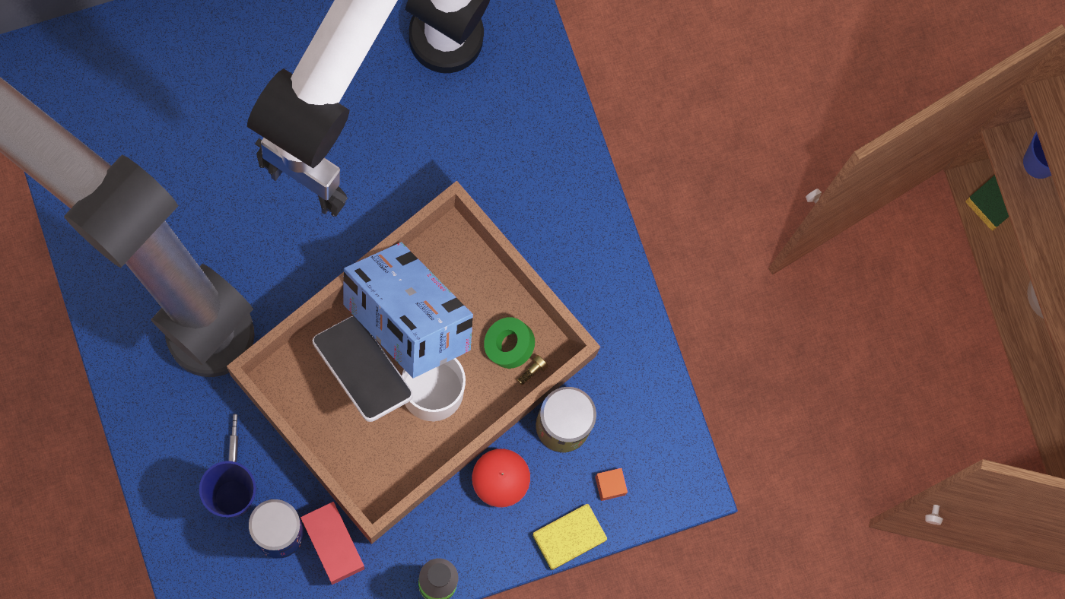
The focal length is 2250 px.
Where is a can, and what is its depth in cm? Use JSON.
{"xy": [565, 419], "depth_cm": 296.1}
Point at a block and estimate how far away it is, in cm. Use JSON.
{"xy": [332, 543], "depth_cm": 297.1}
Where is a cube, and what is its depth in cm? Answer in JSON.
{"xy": [611, 484], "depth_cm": 302.4}
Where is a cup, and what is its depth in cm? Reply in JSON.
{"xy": [227, 489], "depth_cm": 302.2}
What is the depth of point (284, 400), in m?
3.053
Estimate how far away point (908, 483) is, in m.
3.909
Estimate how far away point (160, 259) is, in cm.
269.9
